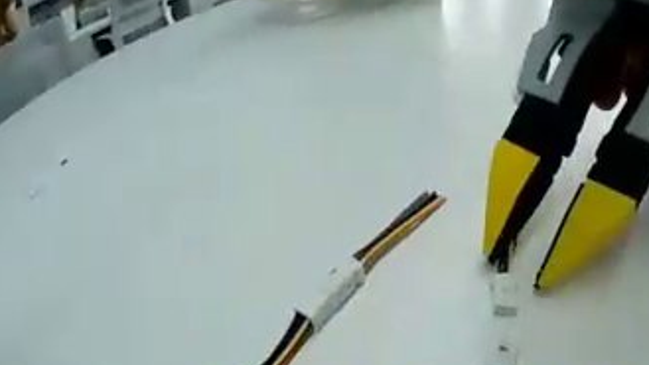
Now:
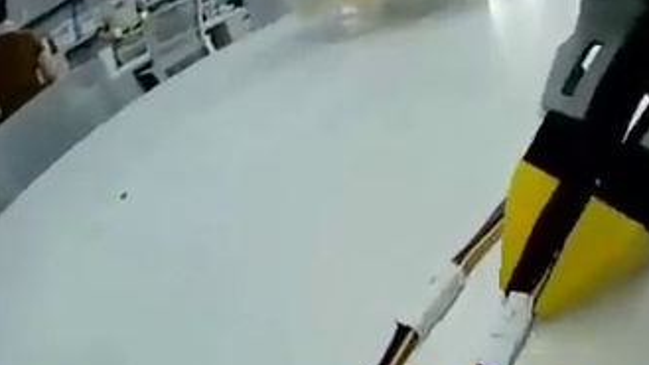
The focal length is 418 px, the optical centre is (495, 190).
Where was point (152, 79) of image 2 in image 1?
[109, 45]
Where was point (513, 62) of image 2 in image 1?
[454, 65]
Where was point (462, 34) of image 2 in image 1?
[414, 31]
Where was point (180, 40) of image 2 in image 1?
[142, 7]
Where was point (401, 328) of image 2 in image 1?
[298, 317]
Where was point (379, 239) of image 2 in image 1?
[293, 228]
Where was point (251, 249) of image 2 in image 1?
[174, 227]
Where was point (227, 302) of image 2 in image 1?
[147, 277]
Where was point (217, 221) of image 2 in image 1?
[147, 196]
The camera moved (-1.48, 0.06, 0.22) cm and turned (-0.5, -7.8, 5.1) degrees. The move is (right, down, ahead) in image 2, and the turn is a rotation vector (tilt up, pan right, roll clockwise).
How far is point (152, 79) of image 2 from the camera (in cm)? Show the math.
In image 1: (109, 45)
Lens distortion: too large to triangulate
Estimated depth: about 192.5 cm
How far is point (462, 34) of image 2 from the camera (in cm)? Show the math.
In image 1: (414, 31)
Lens distortion: too large to triangulate
Estimated depth: about 49.3 cm
